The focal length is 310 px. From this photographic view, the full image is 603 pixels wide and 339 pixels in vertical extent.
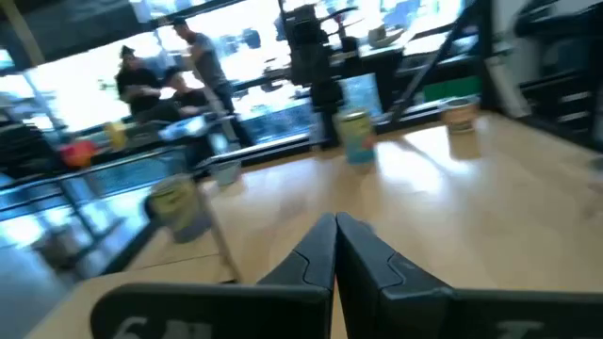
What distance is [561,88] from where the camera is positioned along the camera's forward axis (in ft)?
2.327

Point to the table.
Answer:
(311, 226)

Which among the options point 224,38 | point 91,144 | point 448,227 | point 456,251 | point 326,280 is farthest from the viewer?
point 224,38

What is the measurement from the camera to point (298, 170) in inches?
25.68

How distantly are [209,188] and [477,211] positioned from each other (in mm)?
535

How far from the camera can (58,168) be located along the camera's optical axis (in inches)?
86.95

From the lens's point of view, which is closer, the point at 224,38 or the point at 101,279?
the point at 101,279

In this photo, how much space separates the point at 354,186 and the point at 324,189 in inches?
2.16

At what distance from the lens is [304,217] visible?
470mm

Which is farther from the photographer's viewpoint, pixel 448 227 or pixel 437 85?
pixel 437 85

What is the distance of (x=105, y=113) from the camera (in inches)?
112.03

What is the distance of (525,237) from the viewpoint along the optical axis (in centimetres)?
31.5

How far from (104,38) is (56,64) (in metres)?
0.470

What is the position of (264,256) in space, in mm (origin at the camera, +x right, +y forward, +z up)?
(-53, 409, -113)

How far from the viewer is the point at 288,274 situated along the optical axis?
2.46 inches

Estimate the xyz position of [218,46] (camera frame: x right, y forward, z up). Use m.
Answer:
(-0.737, 2.604, 1.080)

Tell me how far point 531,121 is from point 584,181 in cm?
23.8

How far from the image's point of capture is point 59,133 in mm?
2578
